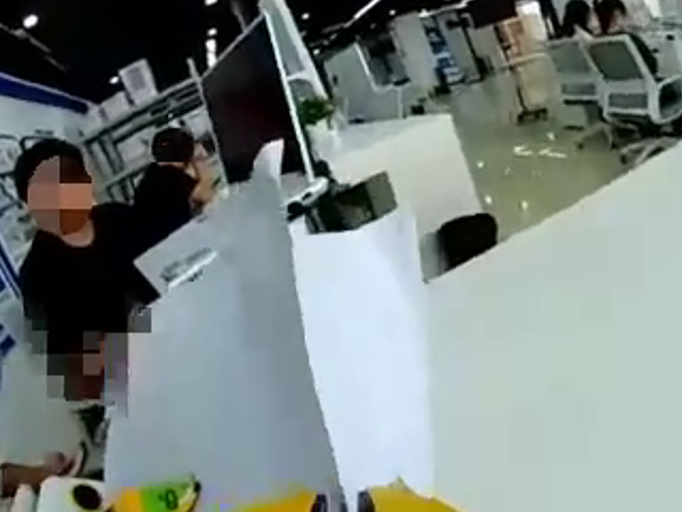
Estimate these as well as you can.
Checking: how far is the broad table at pixel (x=680, y=389) from my camera right now (m)? 0.24m
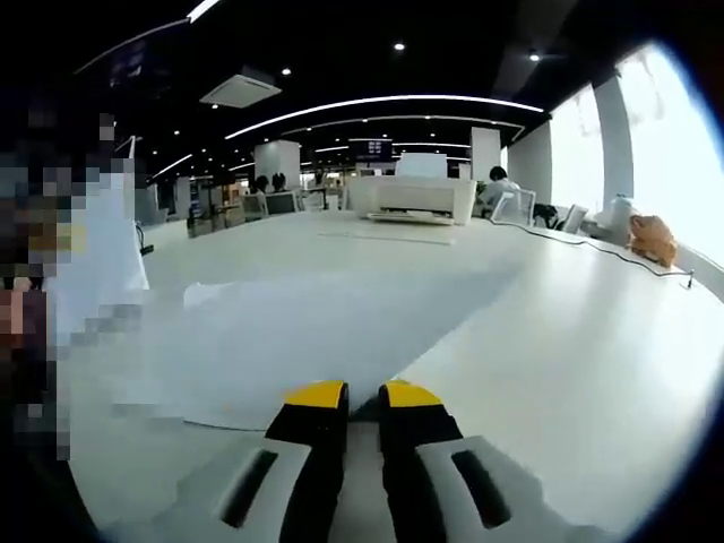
Checking: how far is the white printer at pixel (x=413, y=198) from my camera right now (m)? 0.74m
